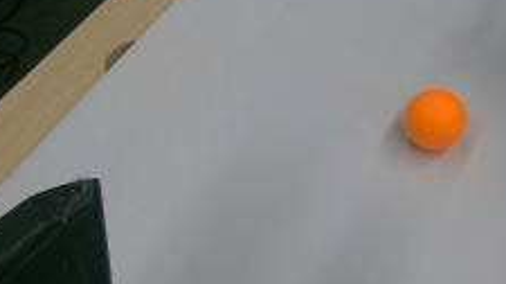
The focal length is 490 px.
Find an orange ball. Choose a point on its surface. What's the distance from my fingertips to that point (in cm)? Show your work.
Where the fingertips would meet: pixel (343, 192), depth: about 11.2 cm
Orange ball: pixel (437, 118), depth: about 30.6 cm
Ahead = object depth - fingertip depth = 30.6 - 11.2 = 19.4 cm
Right of the fingertips: about 7.8 cm
Down from the fingertips: about -3.5 cm
Total distance = sqrt(ahead^2 + right^2 + down^2) = sqrt(19.4^2 + 7.8^2 + (-3.5)^2) = 21.2 cm
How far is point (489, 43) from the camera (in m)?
0.384
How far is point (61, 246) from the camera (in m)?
0.071
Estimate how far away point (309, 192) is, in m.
0.326
